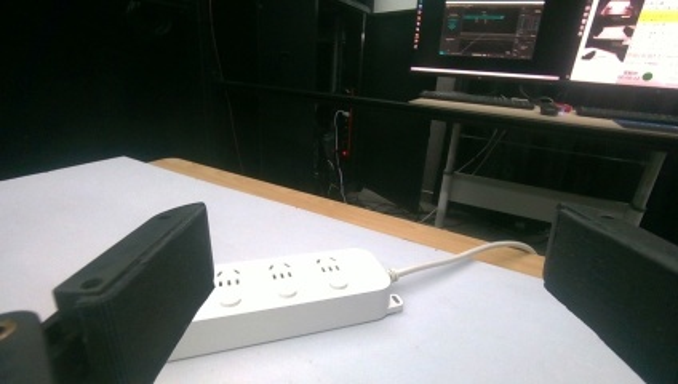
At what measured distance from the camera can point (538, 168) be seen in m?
1.917

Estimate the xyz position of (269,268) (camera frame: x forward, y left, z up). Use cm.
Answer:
(29.9, 6.0, -6.6)

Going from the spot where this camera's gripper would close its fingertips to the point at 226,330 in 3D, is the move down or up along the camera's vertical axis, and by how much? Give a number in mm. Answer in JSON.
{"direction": "down", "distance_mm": 91}

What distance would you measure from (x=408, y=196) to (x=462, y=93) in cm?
81.9

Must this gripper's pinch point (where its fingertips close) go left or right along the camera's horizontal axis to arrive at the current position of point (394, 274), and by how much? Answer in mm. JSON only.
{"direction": "right", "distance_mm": 43}

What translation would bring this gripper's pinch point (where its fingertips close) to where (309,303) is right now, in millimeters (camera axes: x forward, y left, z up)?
(149, 31, -77)

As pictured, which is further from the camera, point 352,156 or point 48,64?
point 352,156

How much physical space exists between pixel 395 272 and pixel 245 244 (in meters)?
0.173

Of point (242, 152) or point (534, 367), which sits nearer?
point (534, 367)

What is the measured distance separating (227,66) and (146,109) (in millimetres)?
401

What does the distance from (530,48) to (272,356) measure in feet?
5.341

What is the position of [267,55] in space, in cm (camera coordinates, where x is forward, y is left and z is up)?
(153.8, 31.4, 60.5)

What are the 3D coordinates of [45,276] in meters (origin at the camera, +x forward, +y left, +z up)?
(0.314, 0.267, -0.077)

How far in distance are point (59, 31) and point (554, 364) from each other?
1486mm

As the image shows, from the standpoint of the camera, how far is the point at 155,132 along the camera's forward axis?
1.476 metres

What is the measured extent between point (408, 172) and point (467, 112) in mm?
1125

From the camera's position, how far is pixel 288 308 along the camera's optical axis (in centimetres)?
25.7

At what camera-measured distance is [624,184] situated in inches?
69.12

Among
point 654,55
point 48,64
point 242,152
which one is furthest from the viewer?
point 242,152

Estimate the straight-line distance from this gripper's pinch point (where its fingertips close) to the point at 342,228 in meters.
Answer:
0.338

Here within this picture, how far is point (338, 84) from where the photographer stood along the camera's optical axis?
2.235 metres

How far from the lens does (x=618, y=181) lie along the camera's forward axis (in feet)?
5.785

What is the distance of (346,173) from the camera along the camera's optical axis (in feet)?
7.813

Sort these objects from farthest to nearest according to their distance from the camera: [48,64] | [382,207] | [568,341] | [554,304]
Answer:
1. [382,207]
2. [48,64]
3. [554,304]
4. [568,341]

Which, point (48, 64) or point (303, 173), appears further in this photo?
point (303, 173)

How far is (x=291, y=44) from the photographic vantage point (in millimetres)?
1601

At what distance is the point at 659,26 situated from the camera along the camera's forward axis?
4.055ft
